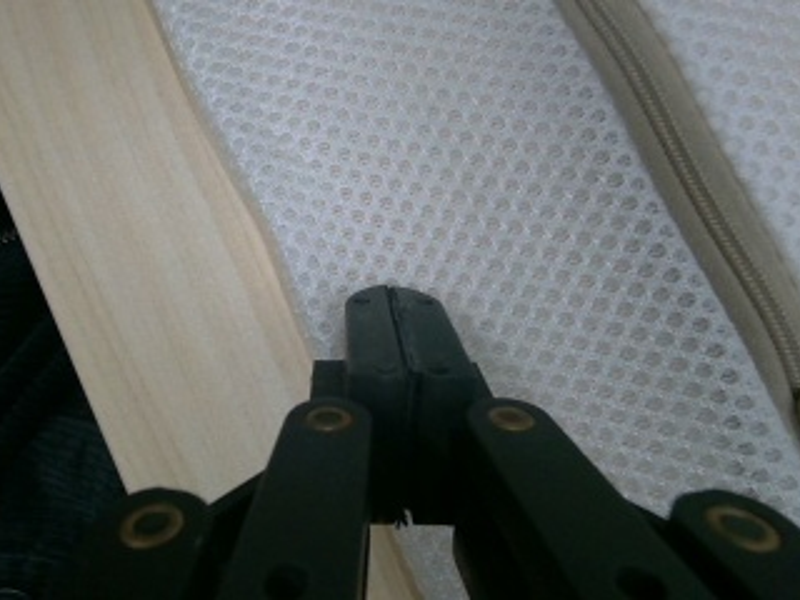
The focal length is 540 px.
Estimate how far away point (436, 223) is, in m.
0.113
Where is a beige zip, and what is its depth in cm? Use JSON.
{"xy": [688, 161], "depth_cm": 10.4}
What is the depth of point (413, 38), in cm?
11.5
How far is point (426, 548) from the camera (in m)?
0.102
